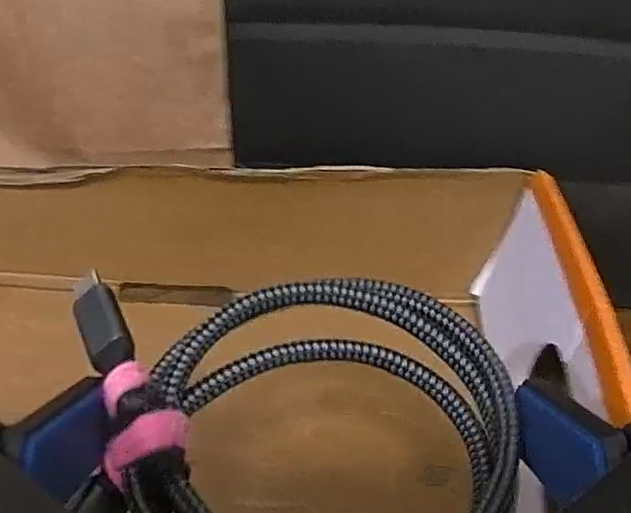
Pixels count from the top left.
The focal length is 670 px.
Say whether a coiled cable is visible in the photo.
Yes, a coiled cable is visible.
What's the range from the camera to the box located at (586, 281) in m?
0.203
What's the distance from my viewpoint to the point at (523, 431) in m?
0.129
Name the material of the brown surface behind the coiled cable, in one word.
Cardboard
From this vantage point, how far off is the point at (383, 475) in m?
0.231
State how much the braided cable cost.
I can't tell the cable's price from the photo.
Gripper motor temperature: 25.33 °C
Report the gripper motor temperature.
25.33 °C
